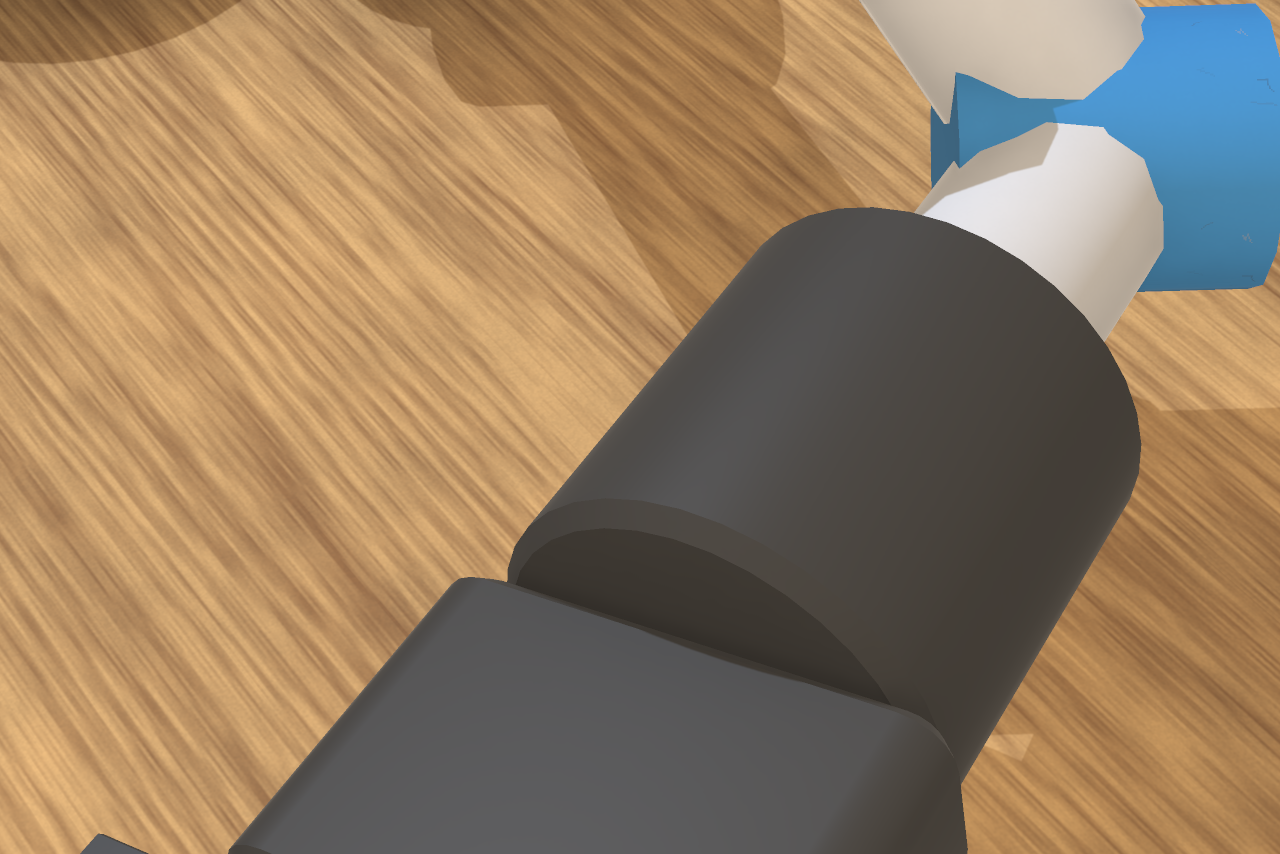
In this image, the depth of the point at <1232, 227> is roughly 405 mm.
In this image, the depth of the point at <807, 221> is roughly 368 mm.
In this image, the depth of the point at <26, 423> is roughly 488 mm.
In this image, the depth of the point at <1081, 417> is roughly 347 mm.
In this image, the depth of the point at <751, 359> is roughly 338 mm.
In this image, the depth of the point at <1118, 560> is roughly 454 mm.
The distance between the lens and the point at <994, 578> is 328 mm.
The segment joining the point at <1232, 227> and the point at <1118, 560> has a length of 80 mm.
